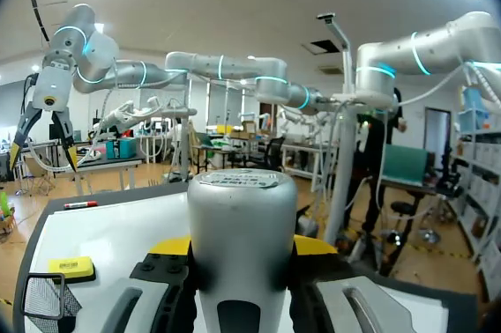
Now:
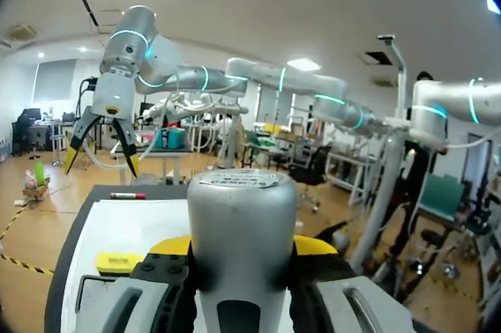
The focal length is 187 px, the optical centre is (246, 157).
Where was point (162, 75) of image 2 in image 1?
[100, 69]
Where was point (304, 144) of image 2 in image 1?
[258, 140]
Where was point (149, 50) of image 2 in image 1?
[87, 45]
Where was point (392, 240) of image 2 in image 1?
[362, 217]
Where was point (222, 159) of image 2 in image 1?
[177, 166]
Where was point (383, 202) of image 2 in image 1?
[343, 179]
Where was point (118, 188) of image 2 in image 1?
[71, 200]
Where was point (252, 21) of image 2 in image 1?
[197, 23]
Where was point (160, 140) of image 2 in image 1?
[112, 151]
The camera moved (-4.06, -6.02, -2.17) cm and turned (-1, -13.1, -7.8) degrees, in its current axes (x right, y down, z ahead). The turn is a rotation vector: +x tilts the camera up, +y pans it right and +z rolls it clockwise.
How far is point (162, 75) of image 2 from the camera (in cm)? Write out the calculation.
In image 1: (100, 69)
Lens distortion: too large to triangulate
Estimated depth ≈ 39.8 cm
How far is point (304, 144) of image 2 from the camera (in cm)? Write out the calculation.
In image 1: (258, 140)
Lens distortion: small
Without the rotation = (258, 140) rotated by (1, 13.1, 7.8) degrees = (305, 141)
Disparity in y = 141 - 144 = -3 px, too small to triangulate
Estimated depth ≈ 425.9 cm
